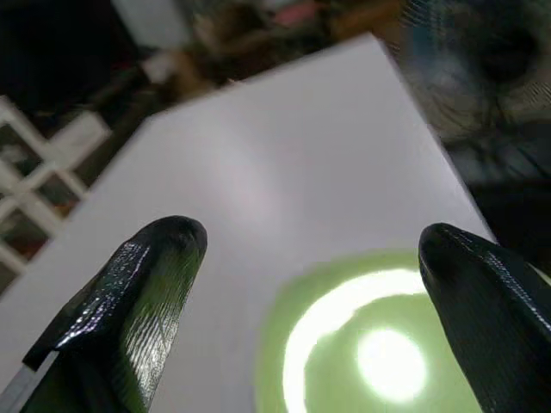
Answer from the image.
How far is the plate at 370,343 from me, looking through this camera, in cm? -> 26.6 cm
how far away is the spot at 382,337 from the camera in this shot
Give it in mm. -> 266 mm
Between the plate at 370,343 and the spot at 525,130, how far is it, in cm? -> 89.3 cm
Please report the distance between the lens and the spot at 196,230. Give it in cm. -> 10.0 cm
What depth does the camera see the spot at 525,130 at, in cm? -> 88.9 cm
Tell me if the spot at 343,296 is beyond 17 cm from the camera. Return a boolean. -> true
